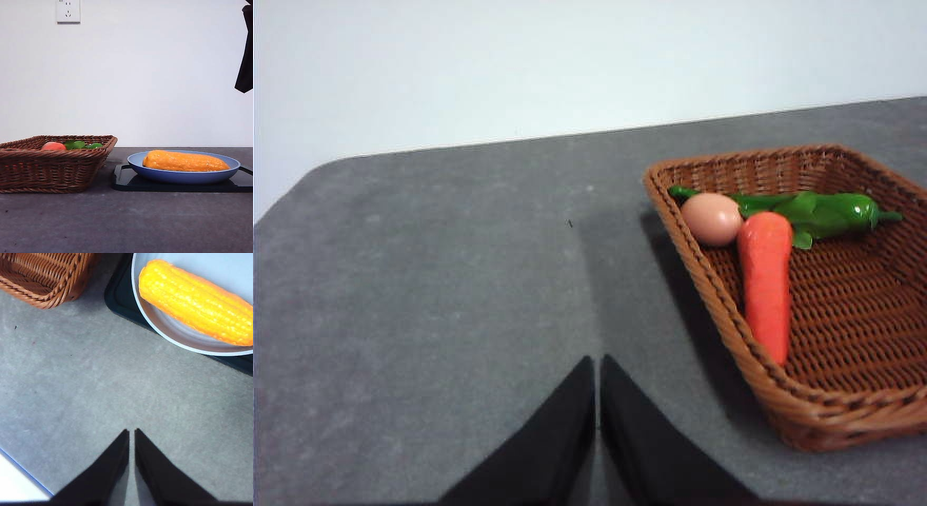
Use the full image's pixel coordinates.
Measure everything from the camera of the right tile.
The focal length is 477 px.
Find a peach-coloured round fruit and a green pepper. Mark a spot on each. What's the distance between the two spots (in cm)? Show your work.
Peach-coloured round fruit: pixel (712, 219), depth ≈ 38.2 cm
Green pepper: pixel (821, 210), depth ≈ 37.9 cm
Gap across the image ≈ 8.5 cm
Depth gap = 38.2 − 37.9 = 0.3 cm
Distance = √(gap across the image² + depth gap²) = √(8.5² + 0.3²) = 8.5 cm
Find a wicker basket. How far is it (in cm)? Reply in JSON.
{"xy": [843, 348], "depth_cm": 29.6}
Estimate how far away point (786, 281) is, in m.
0.316
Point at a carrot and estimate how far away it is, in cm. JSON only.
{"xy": [765, 280], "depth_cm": 31.2}
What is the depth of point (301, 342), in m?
0.351
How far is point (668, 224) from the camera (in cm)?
34.4
